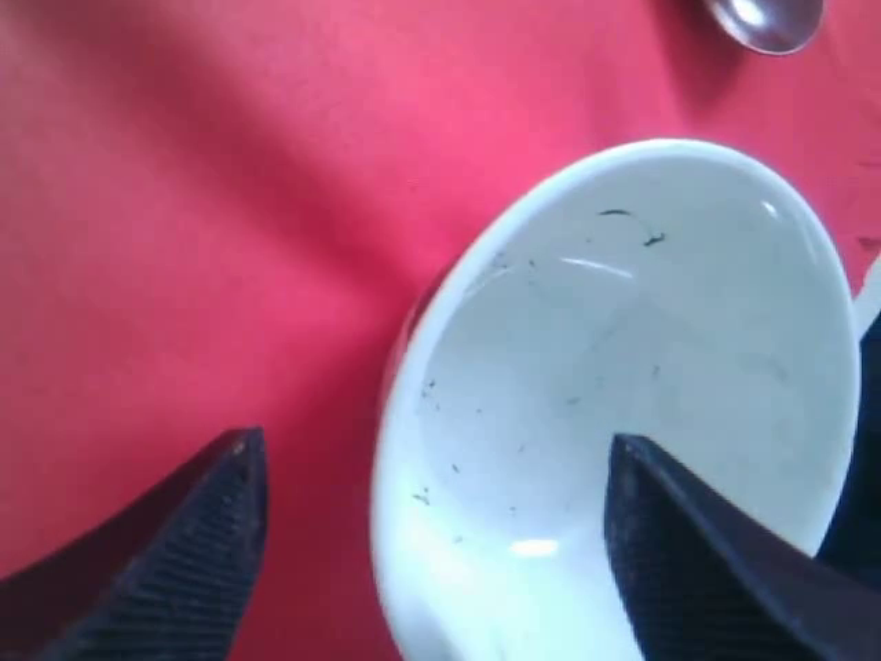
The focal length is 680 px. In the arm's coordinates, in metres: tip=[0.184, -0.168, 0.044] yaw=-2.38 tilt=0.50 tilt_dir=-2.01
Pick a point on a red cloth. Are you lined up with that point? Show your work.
Red cloth: at (240, 182)
Spot straight below the gripper: (347, 395)
Error right in the image ≈ -0.023 m
Error up in the image ≈ 0.051 m
Image right, in the arm's axes = (cos(yaw), sin(yaw)) = (cos(-2.38), sin(-2.38)) = (-0.724, -0.690)
Image up, in the arm's axes = (-sin(yaw), cos(yaw)) = (0.690, -0.724)
Move = error right × image right + error up × image up = -0.023 × (-0.724, -0.690) + 0.051 × (0.690, -0.724) = (0.052, -0.021) m
Target = tip + move = (0.184, -0.168) + (0.052, -0.021) = (0.236, -0.189) m
Length of the move = √(0.052² + (-0.021)²) = 0.056 m
Lined up (within 0.02 m)? 0.056 ≥ 0.02, so no
